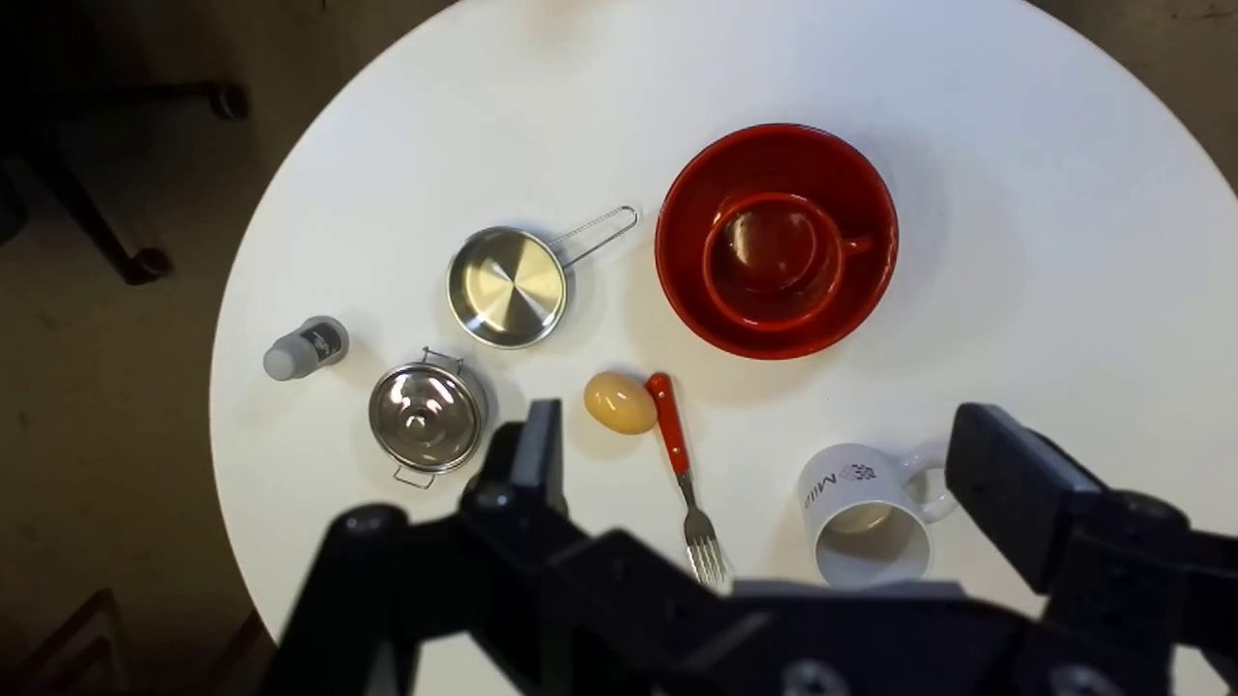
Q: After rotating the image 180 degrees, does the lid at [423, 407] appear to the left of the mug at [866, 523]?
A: no
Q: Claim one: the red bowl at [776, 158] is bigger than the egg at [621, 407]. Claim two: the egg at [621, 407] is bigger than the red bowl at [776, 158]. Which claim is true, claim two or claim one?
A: claim one
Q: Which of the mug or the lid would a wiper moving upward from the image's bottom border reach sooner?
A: the mug
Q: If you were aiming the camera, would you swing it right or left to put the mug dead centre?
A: right
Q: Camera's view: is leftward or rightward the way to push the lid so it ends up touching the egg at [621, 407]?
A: rightward
